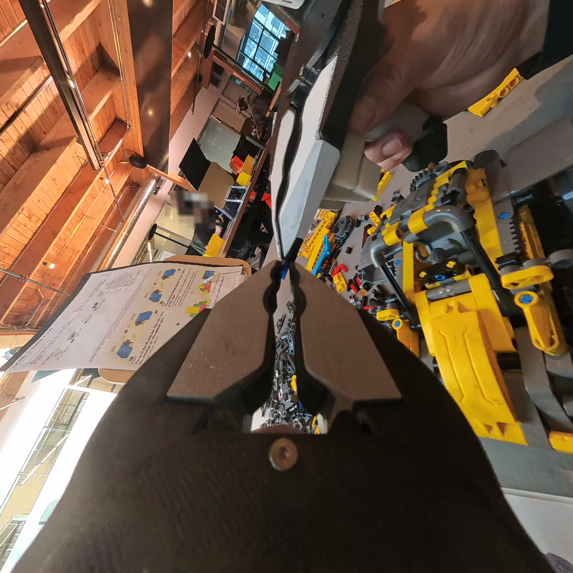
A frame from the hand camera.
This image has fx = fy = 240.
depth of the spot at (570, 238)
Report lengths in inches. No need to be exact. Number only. 5
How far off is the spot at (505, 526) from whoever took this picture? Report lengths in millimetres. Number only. 44
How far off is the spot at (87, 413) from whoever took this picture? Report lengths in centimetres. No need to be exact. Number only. 484
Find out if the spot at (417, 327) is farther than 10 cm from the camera yes
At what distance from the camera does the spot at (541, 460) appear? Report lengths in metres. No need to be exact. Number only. 0.12
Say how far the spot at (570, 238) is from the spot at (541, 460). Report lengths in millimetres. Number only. 113
